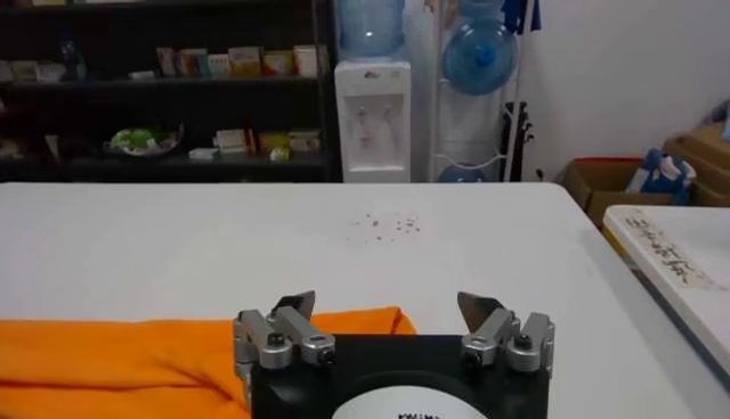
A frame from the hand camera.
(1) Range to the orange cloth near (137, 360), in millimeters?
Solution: 380
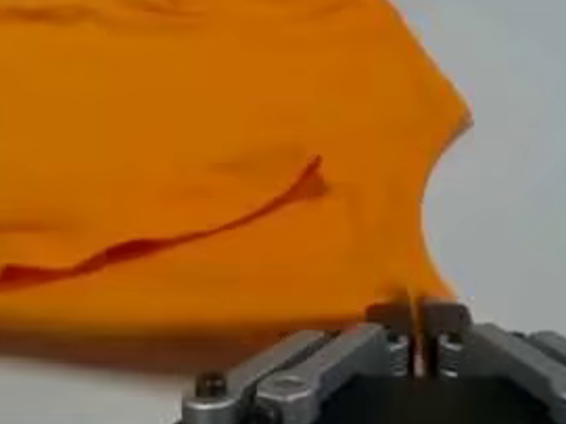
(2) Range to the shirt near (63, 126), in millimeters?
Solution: 397
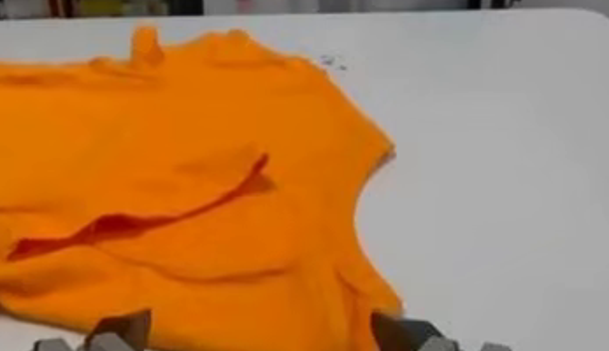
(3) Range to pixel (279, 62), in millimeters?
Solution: 495
